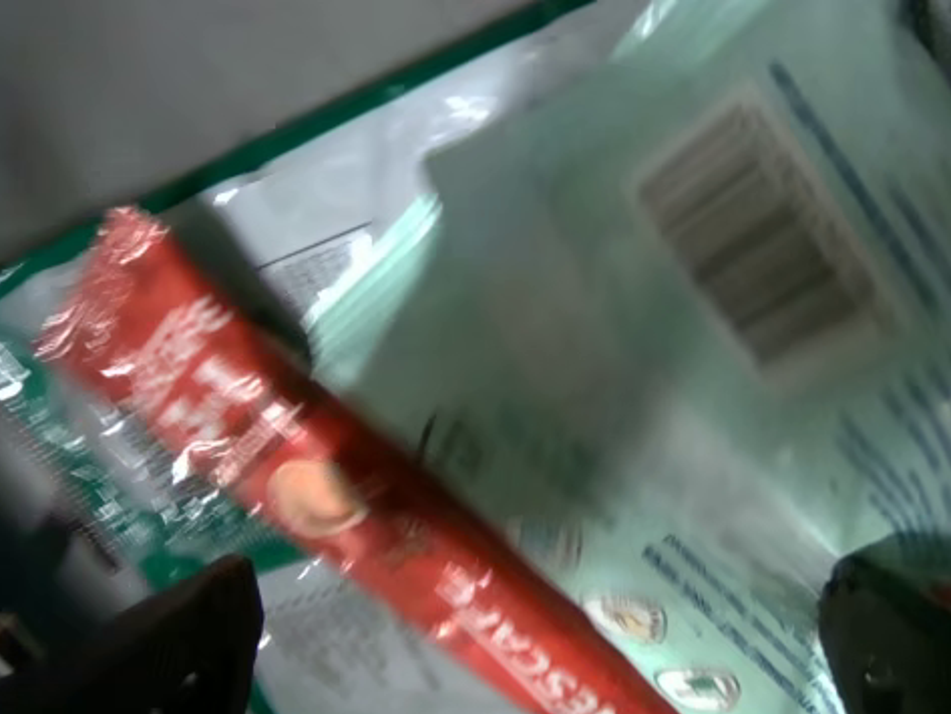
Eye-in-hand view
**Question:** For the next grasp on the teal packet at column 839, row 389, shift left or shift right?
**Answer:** right

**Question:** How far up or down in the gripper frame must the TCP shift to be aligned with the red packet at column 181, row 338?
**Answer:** up: 2.9 centimeters

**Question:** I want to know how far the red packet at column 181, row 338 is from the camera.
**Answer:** 10.6 centimeters

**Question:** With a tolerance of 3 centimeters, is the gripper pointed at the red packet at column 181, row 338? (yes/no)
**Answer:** no

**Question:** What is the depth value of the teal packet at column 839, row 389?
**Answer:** 8.4 centimeters

